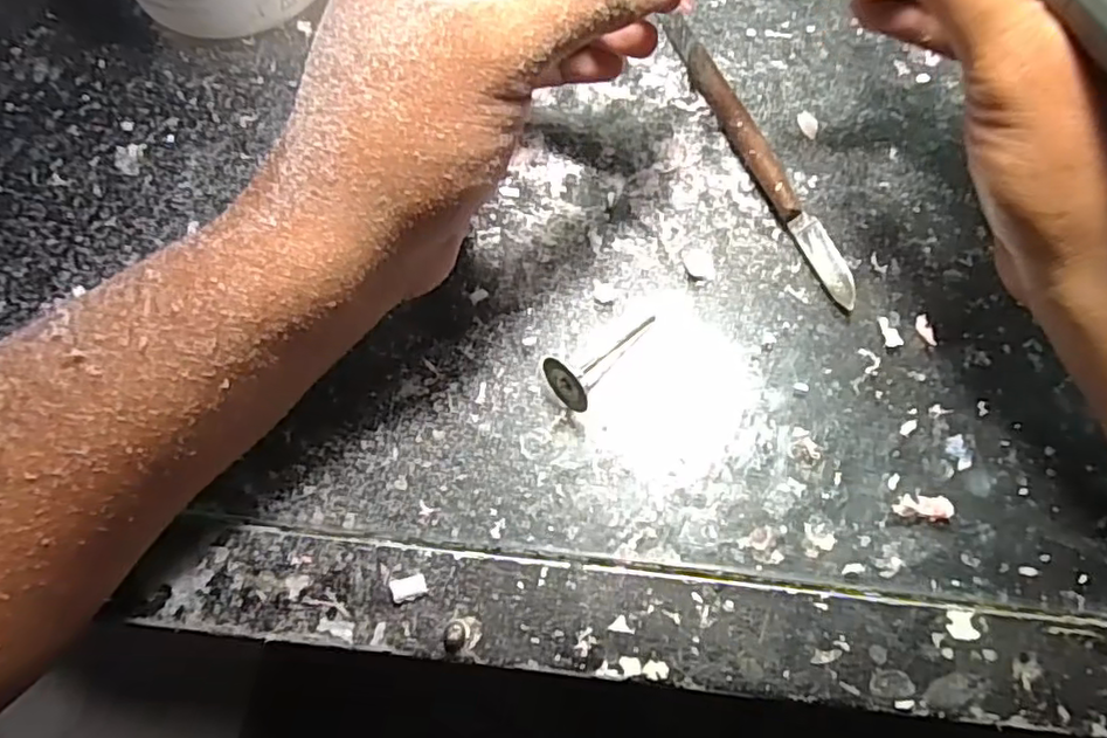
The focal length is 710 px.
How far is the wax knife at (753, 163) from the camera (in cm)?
28.1
